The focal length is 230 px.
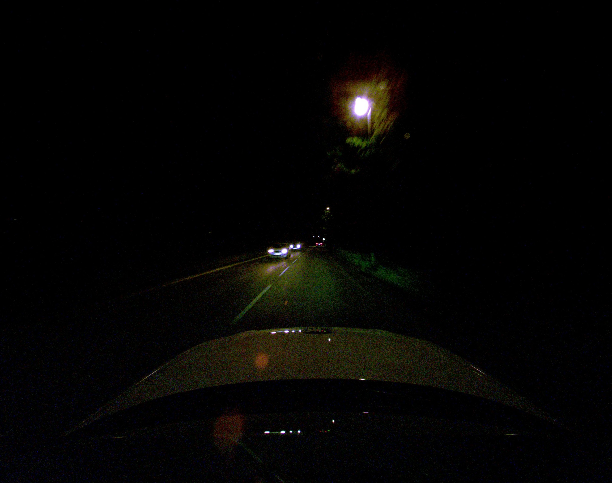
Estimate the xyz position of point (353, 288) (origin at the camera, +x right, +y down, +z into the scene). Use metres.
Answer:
(1.42, 1.55, 7.50)

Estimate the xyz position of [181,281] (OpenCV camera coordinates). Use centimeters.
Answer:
(-514, 164, 913)

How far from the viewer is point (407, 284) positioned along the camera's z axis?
5.95 metres

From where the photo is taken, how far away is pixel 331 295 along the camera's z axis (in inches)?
256

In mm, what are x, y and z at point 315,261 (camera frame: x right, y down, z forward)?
(396, 1617, 17271)

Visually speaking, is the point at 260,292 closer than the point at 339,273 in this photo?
Yes

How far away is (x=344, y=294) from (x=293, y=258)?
49.9ft

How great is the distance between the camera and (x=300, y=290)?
715 cm

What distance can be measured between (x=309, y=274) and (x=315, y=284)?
2574 millimetres

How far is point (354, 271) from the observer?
1145 centimetres

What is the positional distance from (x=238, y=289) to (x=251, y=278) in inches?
85.1

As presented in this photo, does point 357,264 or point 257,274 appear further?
point 357,264

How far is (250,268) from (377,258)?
7231 millimetres

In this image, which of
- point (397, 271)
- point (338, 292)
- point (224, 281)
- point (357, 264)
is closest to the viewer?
point (338, 292)

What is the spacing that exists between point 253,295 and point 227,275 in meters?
4.66

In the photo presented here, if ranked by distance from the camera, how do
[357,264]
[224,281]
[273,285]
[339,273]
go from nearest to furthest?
[273,285] → [224,281] → [339,273] → [357,264]

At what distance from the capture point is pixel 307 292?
695 cm

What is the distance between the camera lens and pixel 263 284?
8.23m

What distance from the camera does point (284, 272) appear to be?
1160 centimetres

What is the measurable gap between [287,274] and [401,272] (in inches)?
214

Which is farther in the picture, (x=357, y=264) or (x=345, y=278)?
(x=357, y=264)

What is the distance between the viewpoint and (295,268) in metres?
13.1

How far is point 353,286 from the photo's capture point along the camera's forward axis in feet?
25.2
